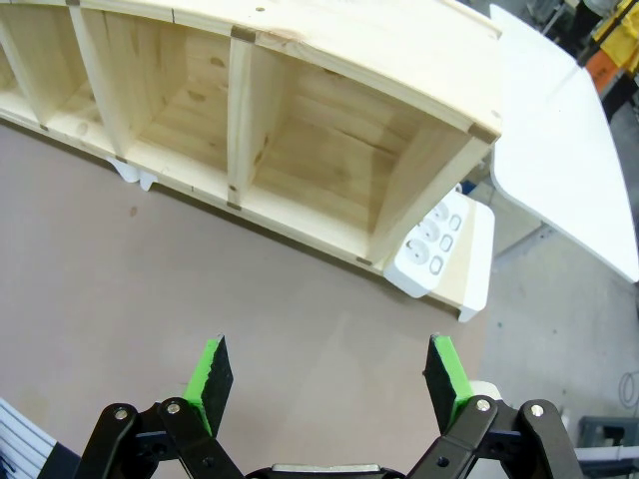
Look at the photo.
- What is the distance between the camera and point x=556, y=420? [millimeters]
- Around 78 millimeters.
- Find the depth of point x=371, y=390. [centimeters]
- About 47.5 centimeters.
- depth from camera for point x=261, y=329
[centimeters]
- Around 47.7 centimeters.
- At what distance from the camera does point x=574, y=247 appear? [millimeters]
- It's roughly 1986 millimeters from the lens.
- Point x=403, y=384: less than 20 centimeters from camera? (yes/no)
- No.
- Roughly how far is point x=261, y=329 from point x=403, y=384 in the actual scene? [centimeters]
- roughly 21.8 centimeters
